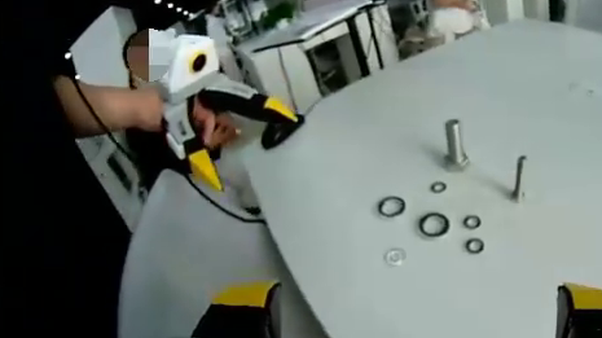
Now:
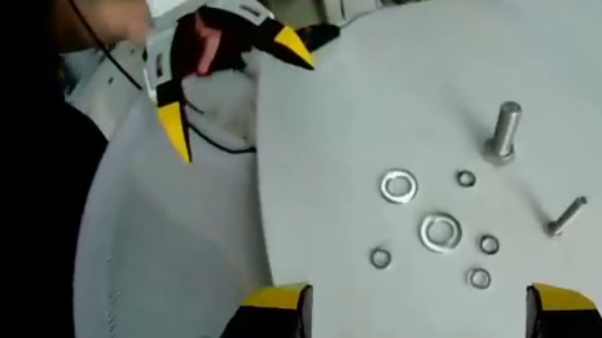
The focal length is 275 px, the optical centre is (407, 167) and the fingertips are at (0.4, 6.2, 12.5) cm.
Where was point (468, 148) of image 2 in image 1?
[432, 166]
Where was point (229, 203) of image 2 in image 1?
[253, 259]
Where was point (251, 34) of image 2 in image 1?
[244, 107]
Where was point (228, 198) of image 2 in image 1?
[252, 258]
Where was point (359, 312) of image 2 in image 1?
[390, 301]
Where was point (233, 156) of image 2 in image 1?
[245, 224]
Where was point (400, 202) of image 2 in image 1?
[395, 217]
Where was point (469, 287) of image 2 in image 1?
[468, 255]
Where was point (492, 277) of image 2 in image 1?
[483, 242]
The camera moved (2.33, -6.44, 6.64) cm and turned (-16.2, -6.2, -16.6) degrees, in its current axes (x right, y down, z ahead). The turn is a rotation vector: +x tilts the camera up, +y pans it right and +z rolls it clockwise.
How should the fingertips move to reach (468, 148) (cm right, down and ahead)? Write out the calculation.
In image 1: (432, 166)
Lens distortion: small
With the camera's turn undone = (432, 166) rotated by (16.2, 6.2, 16.6) degrees = (475, 99)
Parallax in y = 99 - 148 = -49 px
Pixels from centre = 99 - 167 = -68 px
Depth = (focal length × move down - pixels from centre × move ahead) / parallax = (275 × (-6.44) - (-68) × 6.64) / (-49) = (-1771 - (-451.52)) / (-49) = -1319.48 / (-49) = 26.9 cm
Right of the camera = (x - centre x) × depth / focal length = (468 - 407) × 26.9 / 275 = 6.0 cm
Down from the camera = (y - centre y) × depth / focal length = (148 - 167) × 26.9 / 275 = -1.9 cm
From the fingertips = (right, down, depth) - fingertips = (6.0, -1.9, 26.9) - (0.4, 6.2, 12.5) = (5.6, -8.1, 14.4) cm
Between the fingers? no
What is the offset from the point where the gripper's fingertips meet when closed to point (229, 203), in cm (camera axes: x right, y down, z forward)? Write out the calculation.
In image 1: (253, 259)
Lens distortion: noticeable, but triangulation still works here
With the camera's turn undone = (253, 259) rotated by (16.2, 6.2, 16.6) degrees = (286, 137)
Parallax in y = 137 - 203 = -66 px
Pixels from centre = 137 - 167 = -30 px
Depth = (focal length × move down - pixels from centre × move ahead) / parallax = (275 × (-6.44) - (-30) × 6.64) / (-66) = (-1771 - (-199.2)) / (-66) = -1571.8 / (-66) = 23.8 cm
Right of the camera ≈ -18.2 cm
Down from the camera ≈ 3.7 cm
From the fingertips = (right, down, depth) - fingertips = (-18.2, 3.7, 23.8) - (0.4, 6.2, 12.5) = (-18.6, -2.5, 11.3) cm
Between the fingers? no
